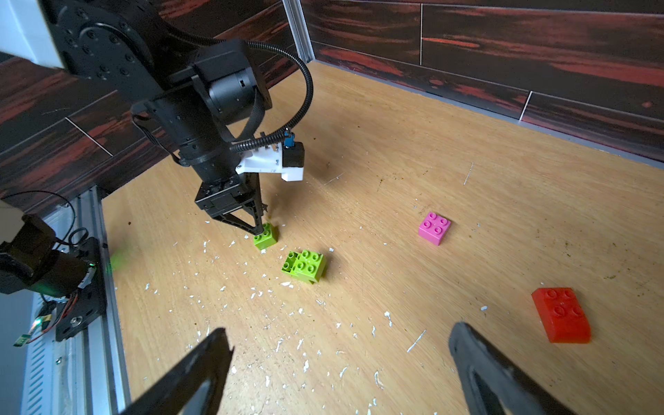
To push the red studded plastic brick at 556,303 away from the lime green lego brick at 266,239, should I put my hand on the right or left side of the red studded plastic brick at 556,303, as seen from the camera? left
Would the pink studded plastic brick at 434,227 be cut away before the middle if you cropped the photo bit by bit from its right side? yes
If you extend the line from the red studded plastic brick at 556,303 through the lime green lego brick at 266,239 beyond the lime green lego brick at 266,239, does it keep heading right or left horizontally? left
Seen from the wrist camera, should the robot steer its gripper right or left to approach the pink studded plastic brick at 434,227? right
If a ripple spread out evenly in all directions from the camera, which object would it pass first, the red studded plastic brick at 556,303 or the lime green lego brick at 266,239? the red studded plastic brick
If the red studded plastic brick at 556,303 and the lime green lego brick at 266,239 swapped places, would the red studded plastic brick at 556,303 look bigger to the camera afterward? no
